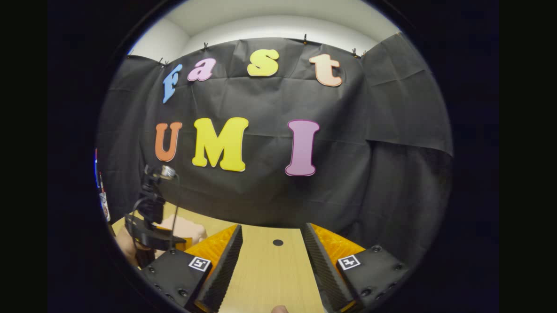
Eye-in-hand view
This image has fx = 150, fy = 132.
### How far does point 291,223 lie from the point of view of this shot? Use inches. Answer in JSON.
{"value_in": 31.1}

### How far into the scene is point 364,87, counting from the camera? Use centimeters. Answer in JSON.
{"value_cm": 79.3}

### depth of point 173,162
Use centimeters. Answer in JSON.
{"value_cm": 81.7}

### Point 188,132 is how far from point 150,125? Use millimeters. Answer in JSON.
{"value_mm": 443}

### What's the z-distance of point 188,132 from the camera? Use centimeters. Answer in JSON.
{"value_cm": 80.2}

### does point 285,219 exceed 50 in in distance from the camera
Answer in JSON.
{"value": false}

